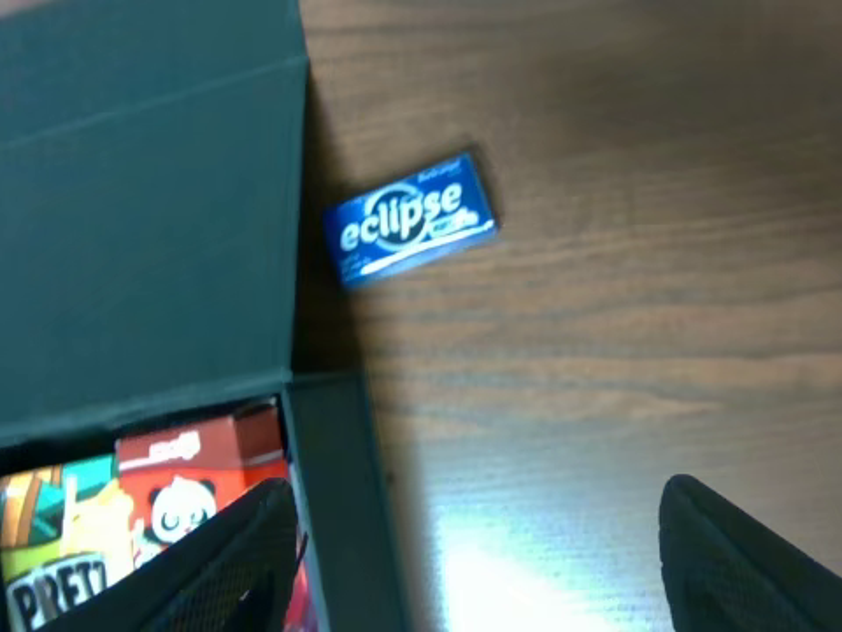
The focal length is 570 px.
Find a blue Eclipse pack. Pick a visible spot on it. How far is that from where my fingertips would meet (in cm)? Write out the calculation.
Where the fingertips would meet: at (470, 522), depth ≈ 9.5 cm
Blue Eclipse pack: at (416, 220), depth ≈ 26.6 cm
Ahead = object depth - fingertip depth = 26.6 - 9.5 = 17.1 cm
Right of the fingertips ≈ -2.6 cm
Down from the fingertips ≈ -7.8 cm
Straight-line distance = sqrt(ahead^2 + right^2 + down^2) = sqrt(17.1^2 + (-2.6)^2 + (-7.8)^2) = 19.0 cm
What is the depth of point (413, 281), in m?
0.288
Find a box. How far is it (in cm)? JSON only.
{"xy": [104, 304], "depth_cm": 24.7}
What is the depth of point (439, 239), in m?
0.264
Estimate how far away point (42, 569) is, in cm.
27.4
